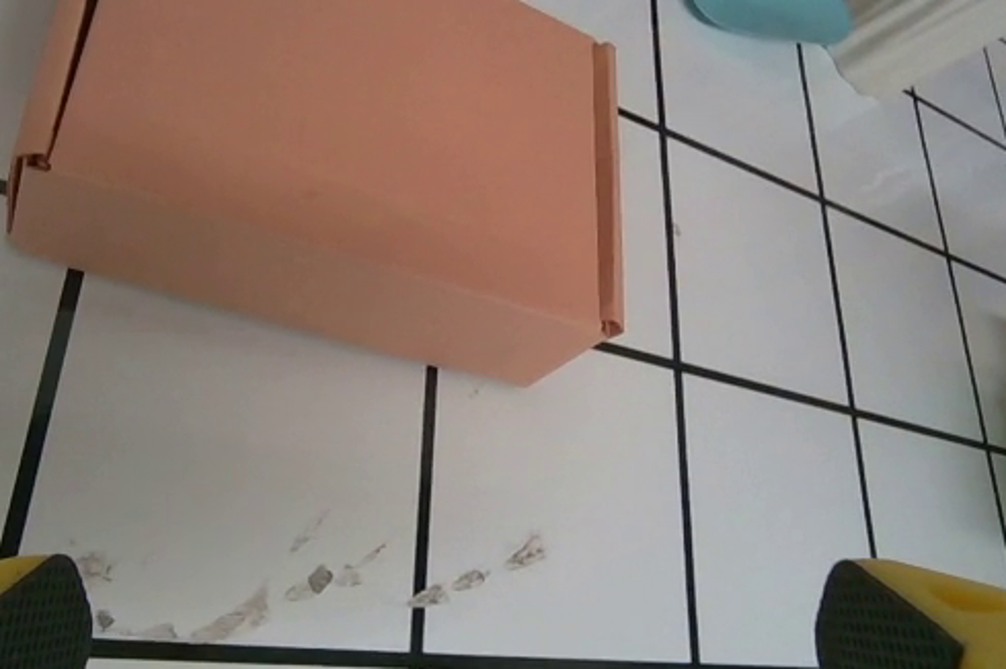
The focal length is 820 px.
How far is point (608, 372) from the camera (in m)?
0.274
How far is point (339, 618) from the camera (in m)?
0.202
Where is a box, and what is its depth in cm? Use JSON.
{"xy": [296, 126], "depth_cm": 19.1}
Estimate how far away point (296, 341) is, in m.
0.220
